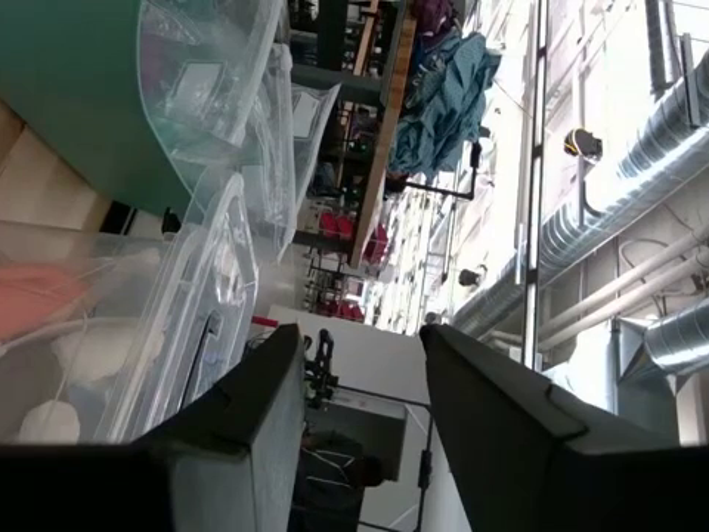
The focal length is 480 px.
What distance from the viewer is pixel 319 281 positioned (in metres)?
4.95

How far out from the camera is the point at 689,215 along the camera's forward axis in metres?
3.00

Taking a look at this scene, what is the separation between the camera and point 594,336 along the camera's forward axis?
2.87 meters

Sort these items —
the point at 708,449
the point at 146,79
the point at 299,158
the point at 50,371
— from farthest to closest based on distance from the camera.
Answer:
the point at 299,158 → the point at 146,79 → the point at 50,371 → the point at 708,449

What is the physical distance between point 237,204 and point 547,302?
4.30 meters

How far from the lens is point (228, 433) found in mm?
57

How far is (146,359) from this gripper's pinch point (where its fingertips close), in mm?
157

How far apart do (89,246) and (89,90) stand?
0.283ft

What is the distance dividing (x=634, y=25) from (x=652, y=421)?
305.3cm

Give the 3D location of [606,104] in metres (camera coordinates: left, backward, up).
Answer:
(-1.971, -3.892, 1.275)

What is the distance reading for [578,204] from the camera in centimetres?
358.5

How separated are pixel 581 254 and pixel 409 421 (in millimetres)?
1850

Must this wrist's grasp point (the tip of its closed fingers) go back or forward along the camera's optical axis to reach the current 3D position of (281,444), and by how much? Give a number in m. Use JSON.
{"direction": "back", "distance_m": 0.033}

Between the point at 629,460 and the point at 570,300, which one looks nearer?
the point at 629,460

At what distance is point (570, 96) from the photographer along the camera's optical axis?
14.109 ft

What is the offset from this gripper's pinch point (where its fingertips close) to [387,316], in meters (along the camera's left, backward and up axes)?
(-0.333, -4.952, -0.515)

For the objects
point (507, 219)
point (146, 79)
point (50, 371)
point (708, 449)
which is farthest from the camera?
point (507, 219)

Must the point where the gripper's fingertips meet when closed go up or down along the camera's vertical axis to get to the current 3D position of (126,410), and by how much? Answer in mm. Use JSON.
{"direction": "down", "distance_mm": 49}

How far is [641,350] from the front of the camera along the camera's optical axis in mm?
2559

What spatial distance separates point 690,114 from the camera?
2.58 m

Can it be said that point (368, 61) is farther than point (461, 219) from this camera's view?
No

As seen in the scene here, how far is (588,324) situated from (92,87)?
12.489 feet

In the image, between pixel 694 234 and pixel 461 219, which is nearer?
pixel 694 234

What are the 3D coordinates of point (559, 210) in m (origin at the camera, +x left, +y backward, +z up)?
(-1.573, -3.821, 0.431)

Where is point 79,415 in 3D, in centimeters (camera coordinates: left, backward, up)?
(13.3, -21.9, -7.2)

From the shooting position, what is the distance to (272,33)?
28.7 centimetres

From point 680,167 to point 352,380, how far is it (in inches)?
99.25
